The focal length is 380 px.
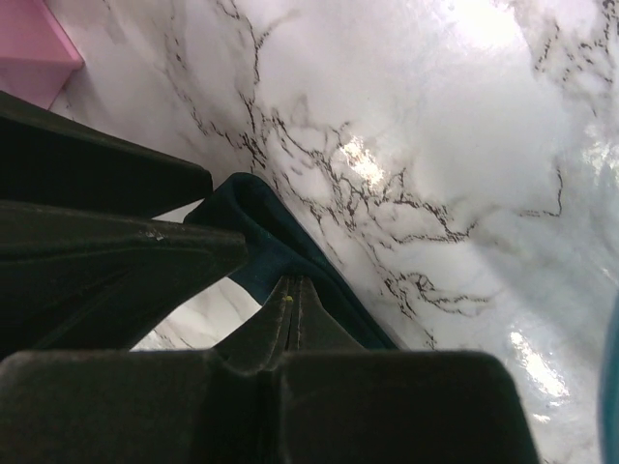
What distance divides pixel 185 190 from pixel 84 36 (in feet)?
0.283

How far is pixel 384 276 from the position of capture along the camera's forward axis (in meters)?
0.141

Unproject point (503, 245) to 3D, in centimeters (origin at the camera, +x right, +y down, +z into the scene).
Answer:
(6.1, 0.4, 12.0)

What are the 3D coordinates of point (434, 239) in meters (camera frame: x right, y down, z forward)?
(0.042, 0.002, 0.129)

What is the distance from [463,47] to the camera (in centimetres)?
10.7

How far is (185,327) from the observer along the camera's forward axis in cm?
19.6

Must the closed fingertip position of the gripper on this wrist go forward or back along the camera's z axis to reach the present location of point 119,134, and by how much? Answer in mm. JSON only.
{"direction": "forward", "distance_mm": 22}

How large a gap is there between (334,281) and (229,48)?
94 millimetres

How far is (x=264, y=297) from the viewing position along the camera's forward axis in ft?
0.528

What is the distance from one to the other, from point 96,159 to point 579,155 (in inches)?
5.59

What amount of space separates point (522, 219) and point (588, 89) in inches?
1.52

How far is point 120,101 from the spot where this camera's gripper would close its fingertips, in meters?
0.110

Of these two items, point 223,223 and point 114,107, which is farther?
point 114,107

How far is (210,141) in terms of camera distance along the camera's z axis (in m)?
0.152

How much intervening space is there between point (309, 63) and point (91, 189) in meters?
0.083

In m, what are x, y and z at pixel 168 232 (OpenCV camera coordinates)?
(-0.038, 0.000, 0.101)

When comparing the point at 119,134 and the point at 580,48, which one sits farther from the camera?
the point at 119,134

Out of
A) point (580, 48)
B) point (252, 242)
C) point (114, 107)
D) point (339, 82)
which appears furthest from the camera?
point (114, 107)

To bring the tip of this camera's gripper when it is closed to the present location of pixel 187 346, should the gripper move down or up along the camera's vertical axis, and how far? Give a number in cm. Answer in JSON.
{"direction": "down", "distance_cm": 4.0}

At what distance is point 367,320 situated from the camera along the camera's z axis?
14.8cm

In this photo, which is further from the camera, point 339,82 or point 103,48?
point 103,48

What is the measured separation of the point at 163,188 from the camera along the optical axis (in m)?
0.137

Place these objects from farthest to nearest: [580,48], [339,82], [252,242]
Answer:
[252,242], [339,82], [580,48]

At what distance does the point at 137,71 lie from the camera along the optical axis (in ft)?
0.509

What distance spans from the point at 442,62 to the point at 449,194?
40 millimetres

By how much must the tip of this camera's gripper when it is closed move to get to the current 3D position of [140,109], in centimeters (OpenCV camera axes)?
(-6.7, -7.3, 1.2)

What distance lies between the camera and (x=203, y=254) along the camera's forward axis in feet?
0.367
